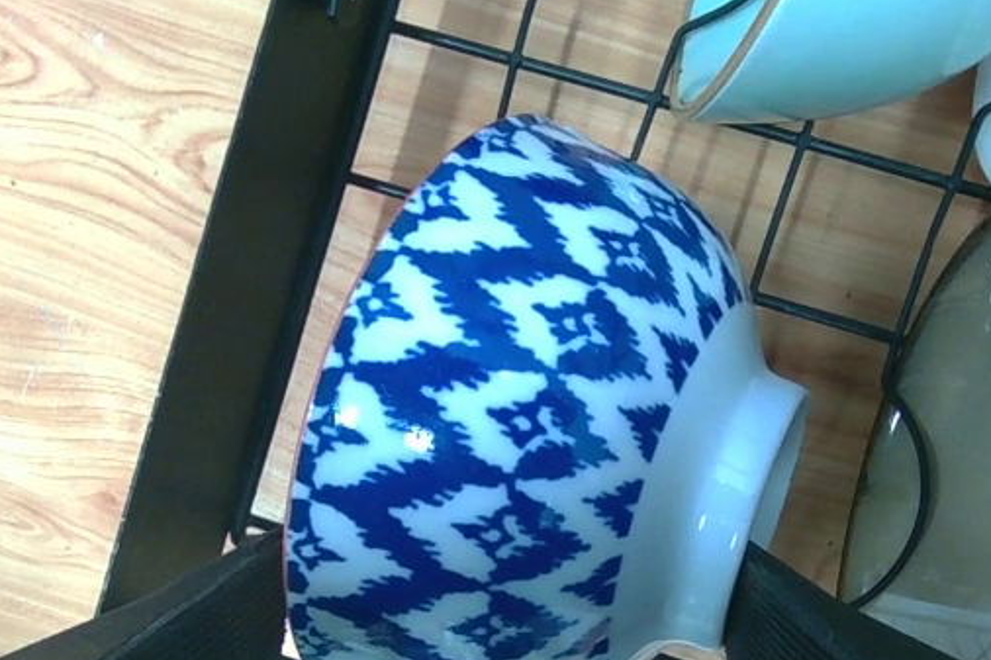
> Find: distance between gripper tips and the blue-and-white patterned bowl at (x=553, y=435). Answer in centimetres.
4.7 cm
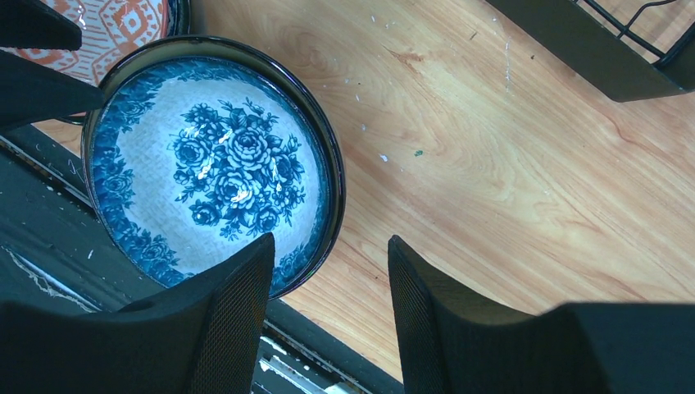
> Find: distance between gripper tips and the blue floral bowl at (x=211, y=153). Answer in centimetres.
8.9 cm
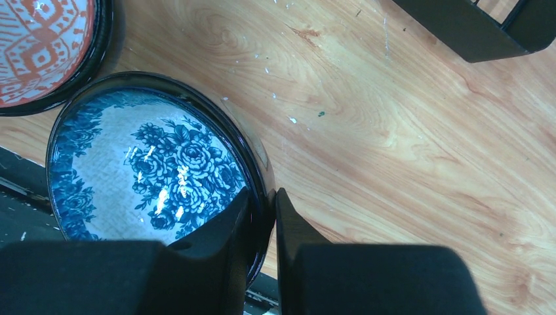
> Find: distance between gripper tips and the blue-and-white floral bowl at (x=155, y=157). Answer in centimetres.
7.6 cm
